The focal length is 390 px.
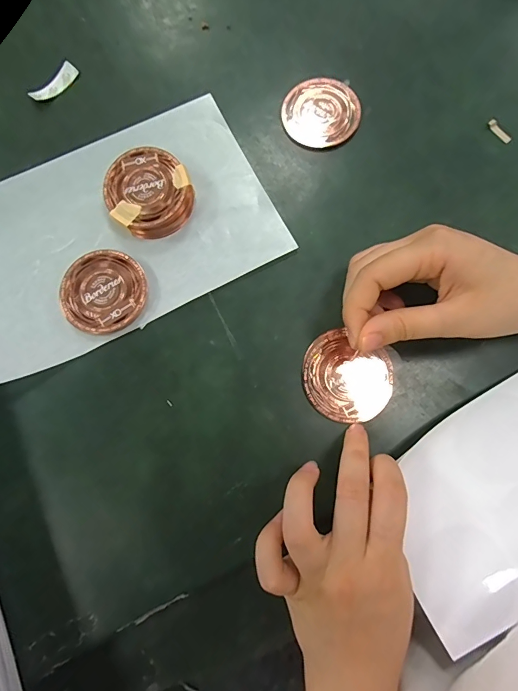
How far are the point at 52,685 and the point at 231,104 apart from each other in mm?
425

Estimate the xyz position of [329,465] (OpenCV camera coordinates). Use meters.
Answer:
(0.046, 0.078, 0.257)

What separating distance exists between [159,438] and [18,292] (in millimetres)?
152

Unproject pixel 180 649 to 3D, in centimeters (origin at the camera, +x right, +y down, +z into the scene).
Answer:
(-5.0, 19.3, 24.9)

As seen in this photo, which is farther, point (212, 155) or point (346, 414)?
point (212, 155)

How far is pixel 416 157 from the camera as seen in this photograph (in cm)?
30.7

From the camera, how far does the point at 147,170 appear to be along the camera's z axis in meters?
0.28

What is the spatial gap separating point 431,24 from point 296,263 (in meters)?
0.24

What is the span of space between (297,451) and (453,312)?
0.422 ft

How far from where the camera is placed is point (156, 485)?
0.26 metres

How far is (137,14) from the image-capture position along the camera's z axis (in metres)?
0.33

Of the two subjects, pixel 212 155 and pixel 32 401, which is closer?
pixel 32 401

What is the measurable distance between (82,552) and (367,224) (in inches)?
11.91

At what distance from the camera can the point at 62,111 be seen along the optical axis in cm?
31.9

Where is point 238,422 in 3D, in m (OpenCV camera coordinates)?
(-0.014, 0.052, 0.266)

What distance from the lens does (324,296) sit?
28.5 cm

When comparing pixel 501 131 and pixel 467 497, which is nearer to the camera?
pixel 467 497

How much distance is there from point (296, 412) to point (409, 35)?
0.32 metres

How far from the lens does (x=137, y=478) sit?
0.855 ft

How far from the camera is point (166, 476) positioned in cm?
26.1

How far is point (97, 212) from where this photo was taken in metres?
0.30
